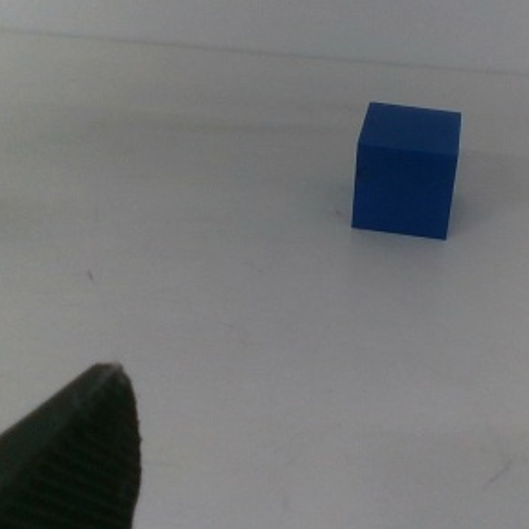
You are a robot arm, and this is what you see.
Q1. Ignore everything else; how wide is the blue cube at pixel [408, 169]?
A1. 5.1 cm

